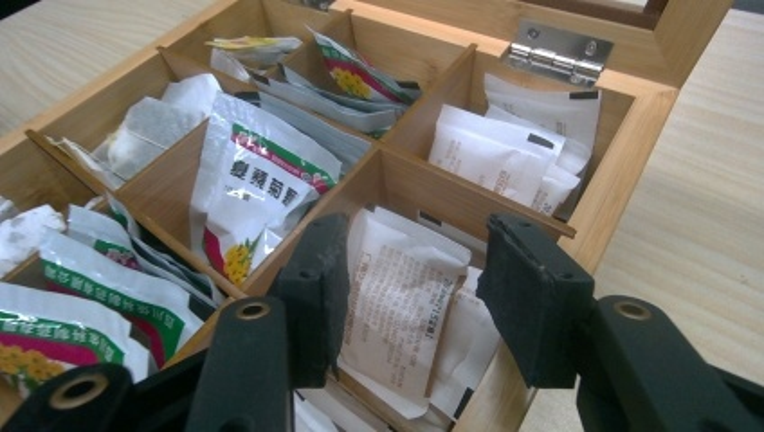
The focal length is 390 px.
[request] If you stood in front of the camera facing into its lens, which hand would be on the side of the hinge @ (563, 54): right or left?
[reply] left
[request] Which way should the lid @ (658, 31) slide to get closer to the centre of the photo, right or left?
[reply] left
